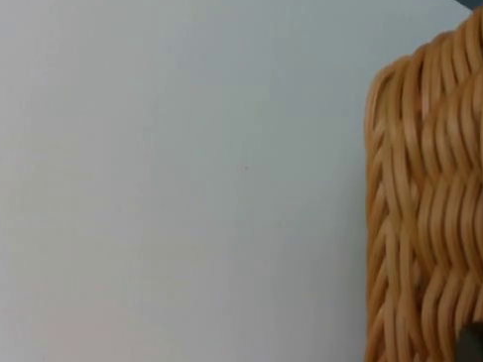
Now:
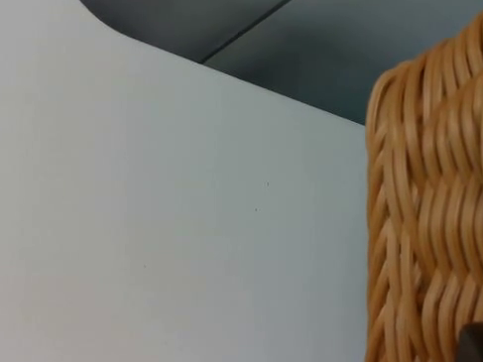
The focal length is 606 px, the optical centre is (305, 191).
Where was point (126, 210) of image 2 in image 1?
[220, 85]
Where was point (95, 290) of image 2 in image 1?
[184, 180]
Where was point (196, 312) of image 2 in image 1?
[295, 219]
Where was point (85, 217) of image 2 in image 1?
[173, 88]
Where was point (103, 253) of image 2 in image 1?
[193, 136]
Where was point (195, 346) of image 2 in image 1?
[293, 259]
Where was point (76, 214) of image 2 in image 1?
[163, 83]
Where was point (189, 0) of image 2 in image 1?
out of view
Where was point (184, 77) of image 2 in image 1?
out of view
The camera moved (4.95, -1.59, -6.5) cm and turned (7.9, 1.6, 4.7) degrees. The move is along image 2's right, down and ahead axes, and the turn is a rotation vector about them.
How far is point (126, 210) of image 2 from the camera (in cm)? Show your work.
Same point in image 1: (220, 85)
Lens distortion: small
Without the rotation = (220, 85) rotated by (-7.9, -1.6, -4.7) degrees = (199, 177)
Shift in x = 199 − 126 = 73 px
Pixels from centre = 199 − 305 = -106 px
Depth = (focal length × move right − pixels from centre × move ahead) / shift = (606 × 4.95 − (-106) × (-6.5)) / 73 = (2999.7 − 689) / 73 = 2310.7 / 73 = 31.7 cm
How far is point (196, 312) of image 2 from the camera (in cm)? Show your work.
Same point in image 1: (295, 219)
Lens distortion: small
Without the rotation = (295, 219) rotated by (-7.9, -1.6, -4.7) degrees = (284, 305)
Shift in x = 284 − 196 = 88 px
Pixels from centre = 284 − 305 = -21 px
Depth = (focal length × move right − pixels from centre × move ahead) / shift = (606 × 4.95 − (-21) × (-6.5)) / 88 = (2999.7 − 136.5) / 88 = 2863.2 / 88 = 32.5 cm
